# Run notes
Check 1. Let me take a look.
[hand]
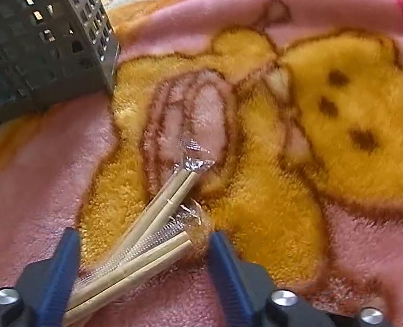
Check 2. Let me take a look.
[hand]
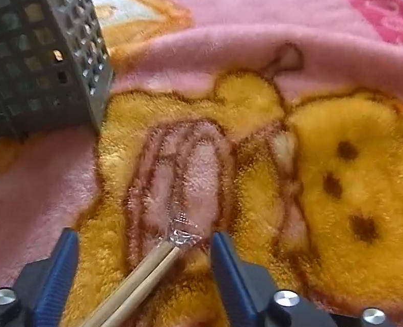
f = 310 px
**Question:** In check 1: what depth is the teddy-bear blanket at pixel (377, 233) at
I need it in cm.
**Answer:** Seen from the camera, the teddy-bear blanket at pixel (377, 233) lies at a depth of 11.1 centimeters.

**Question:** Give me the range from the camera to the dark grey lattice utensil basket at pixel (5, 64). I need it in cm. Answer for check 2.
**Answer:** From where the picture was taken, the dark grey lattice utensil basket at pixel (5, 64) is about 14.3 centimeters away.

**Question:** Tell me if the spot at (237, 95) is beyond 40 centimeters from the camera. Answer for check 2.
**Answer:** No

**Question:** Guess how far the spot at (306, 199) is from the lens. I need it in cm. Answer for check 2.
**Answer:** The range from the camera to the spot at (306, 199) is 14.2 centimeters.

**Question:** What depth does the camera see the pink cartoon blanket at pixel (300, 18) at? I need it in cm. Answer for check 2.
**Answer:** The estimated depth of the pink cartoon blanket at pixel (300, 18) from the camera is 24.7 centimeters.

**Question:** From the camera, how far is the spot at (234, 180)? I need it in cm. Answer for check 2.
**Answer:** The distance between the lens and the spot at (234, 180) is 15.2 centimeters.

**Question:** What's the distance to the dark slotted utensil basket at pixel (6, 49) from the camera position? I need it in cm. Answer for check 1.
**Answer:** The dark slotted utensil basket at pixel (6, 49) lies at roughly 16.4 centimeters from the camera.

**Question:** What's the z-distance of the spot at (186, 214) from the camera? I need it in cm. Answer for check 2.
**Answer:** The distance between the lens and the spot at (186, 214) is 14.3 centimeters.

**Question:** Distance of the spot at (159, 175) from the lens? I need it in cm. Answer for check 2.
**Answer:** The camera depth at the spot at (159, 175) is 15.9 centimeters.

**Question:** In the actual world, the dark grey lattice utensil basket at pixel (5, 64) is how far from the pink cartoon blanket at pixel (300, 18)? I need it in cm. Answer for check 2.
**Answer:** Measured point to point, the dark grey lattice utensil basket at pixel (5, 64) and the pink cartoon blanket at pixel (300, 18) are 23.5 centimeters apart.

